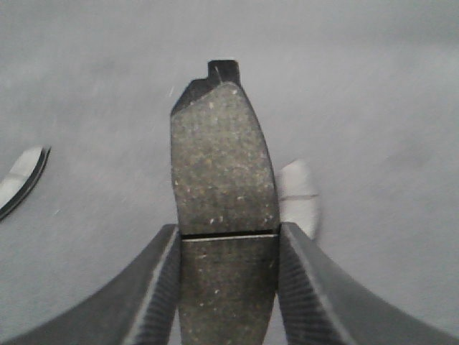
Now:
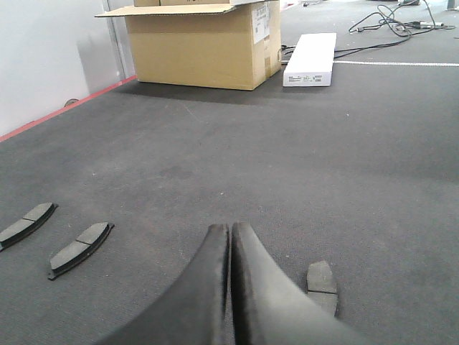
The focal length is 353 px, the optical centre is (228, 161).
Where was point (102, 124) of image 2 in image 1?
[3, 12]
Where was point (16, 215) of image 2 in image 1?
out of view
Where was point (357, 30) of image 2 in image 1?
out of view
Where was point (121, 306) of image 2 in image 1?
[83, 244]
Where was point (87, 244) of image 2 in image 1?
[25, 177]
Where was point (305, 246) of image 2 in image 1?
[274, 144]
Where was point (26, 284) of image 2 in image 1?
out of view
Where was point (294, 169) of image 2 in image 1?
[251, 48]
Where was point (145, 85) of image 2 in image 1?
out of view
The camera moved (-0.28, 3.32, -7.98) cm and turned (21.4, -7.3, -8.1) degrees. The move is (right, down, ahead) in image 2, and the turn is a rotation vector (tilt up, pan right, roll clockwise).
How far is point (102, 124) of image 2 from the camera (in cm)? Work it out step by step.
Match in image 1: (3, 12)
Lens distortion: small
With the camera's turn undone = (3, 12) rotated by (-21.4, 7.3, 8.1) degrees = (89, 134)
Disparity in x = 89 - 102 = -13 px
Pixels from centre = 89 - 228 = -139 px
Depth = (focal length * move right - pixels from centre * move ahead) / disparity = (353 * (-0.28) - (-139) * (-7.98)) / (-13) = (-98.84 - 1109.22) / (-13) = -1208.06 / (-13) = 92.9 cm
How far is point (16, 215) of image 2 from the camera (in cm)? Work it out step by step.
Match in image 1: out of view, so can't triangulate
Estimated depth: about 60.5 cm
